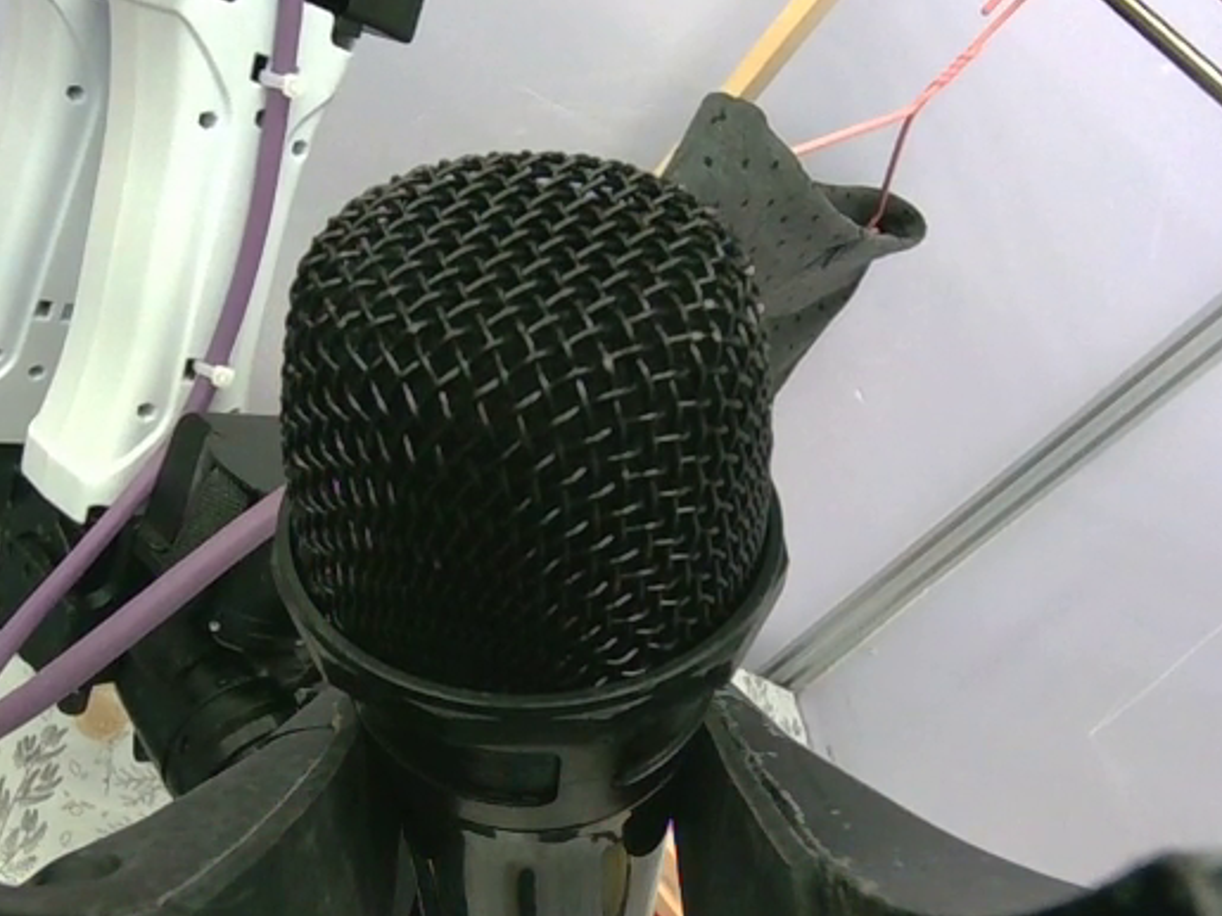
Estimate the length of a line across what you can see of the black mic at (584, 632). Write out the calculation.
True size ≈ 4.4 cm
Endpoints: (302, 632), (753, 632)
Apparent size = 753 − 302 = 451 px
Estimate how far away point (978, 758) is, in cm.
86.2
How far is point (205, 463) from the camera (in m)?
0.304
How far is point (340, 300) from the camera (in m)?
0.089
